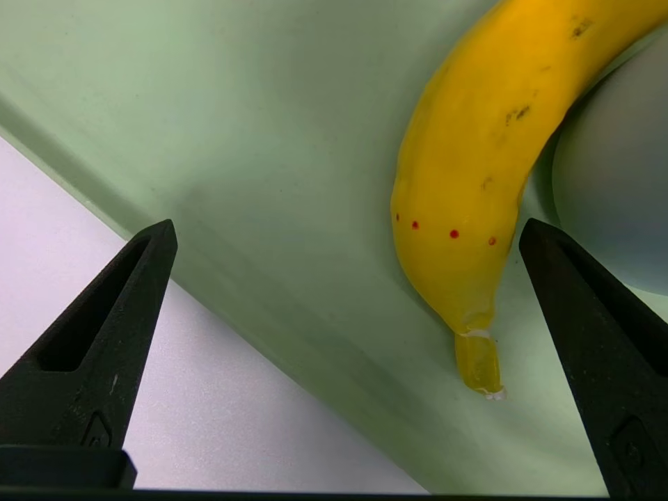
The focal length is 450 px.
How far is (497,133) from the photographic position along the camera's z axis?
111mm

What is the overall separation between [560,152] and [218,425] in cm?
13.8

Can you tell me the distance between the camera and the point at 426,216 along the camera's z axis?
118 millimetres

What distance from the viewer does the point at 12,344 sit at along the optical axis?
156mm

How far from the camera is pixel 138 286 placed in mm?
92

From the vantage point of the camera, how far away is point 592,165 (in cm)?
11.3

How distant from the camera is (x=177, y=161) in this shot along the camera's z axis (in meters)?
0.150

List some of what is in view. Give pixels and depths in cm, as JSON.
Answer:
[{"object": "cup", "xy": [659, 195], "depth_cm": 9.1}]

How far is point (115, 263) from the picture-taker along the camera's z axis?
0.094 meters

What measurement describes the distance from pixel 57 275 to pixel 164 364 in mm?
50

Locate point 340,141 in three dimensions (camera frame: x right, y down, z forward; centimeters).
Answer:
(0.2, -3.5, 14.7)

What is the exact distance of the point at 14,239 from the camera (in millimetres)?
156

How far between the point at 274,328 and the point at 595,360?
0.304 feet

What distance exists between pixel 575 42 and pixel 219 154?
105mm

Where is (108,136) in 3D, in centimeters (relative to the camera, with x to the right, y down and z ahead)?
(-7.8, -4.0, 15.1)

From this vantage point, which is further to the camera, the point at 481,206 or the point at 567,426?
the point at 567,426

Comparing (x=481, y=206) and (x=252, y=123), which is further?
(x=252, y=123)
